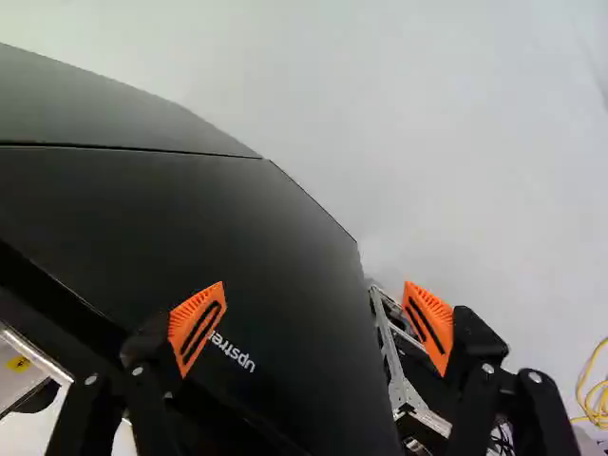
1. Between the spot at [116, 38] and the spot at [560, 297], which is nearer the lens?
The spot at [116, 38].
2. Estimate how far from the lens the spot at [489, 165] is.
0.790 m.
3. Can you tell me which is farther away, the spot at [464, 365] or the spot at [165, 87]?
The spot at [165, 87].
4. Please report the distance between the lens and the spot at [354, 187].
0.858 m.
5. Measure the straight-line distance from the spot at [464, 365] to the spot at [560, 297].
1.240 m.
6. How far away does the spot at [354, 50] sit from the point where this was shot?
0.723 m.
